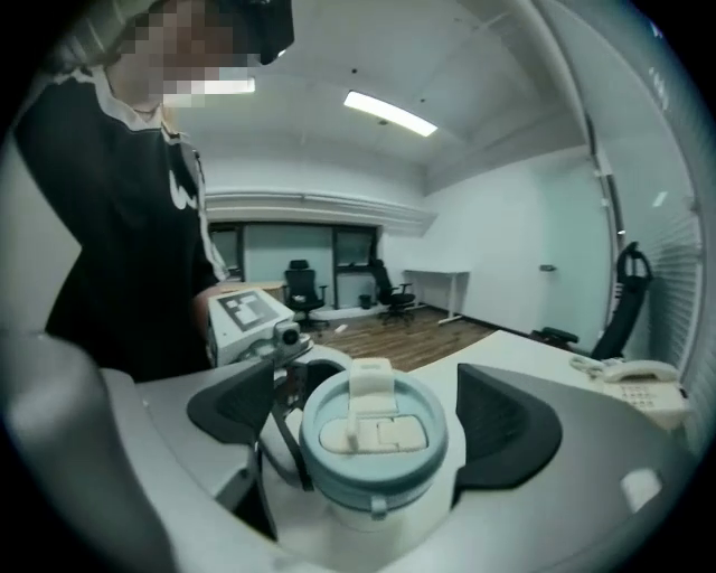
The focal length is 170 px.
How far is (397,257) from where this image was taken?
3.357 m

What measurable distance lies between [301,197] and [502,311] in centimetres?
333.7

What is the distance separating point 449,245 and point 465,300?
1.029 m

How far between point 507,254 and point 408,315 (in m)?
1.858

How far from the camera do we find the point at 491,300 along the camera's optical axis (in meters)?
2.180

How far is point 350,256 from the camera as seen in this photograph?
11.222ft

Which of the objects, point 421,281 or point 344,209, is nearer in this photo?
point 344,209

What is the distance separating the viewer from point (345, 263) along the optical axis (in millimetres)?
3388

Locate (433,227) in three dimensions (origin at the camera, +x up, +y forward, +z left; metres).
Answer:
(1.107, 3.198, -1.453)

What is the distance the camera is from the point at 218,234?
2.362 meters

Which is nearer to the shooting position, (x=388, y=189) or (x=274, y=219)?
(x=274, y=219)

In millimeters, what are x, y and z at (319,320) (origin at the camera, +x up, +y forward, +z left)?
(-644, 2756, 712)

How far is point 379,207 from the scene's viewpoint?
2.743m

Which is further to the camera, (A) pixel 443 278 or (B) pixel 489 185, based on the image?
(A) pixel 443 278

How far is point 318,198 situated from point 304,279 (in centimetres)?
134.6

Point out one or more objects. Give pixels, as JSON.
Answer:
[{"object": "pale blue lid", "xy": [376, 430]}, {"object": "desk phone", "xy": [637, 381]}]

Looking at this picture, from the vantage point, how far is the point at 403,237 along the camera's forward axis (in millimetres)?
3355

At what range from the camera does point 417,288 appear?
3.605 meters
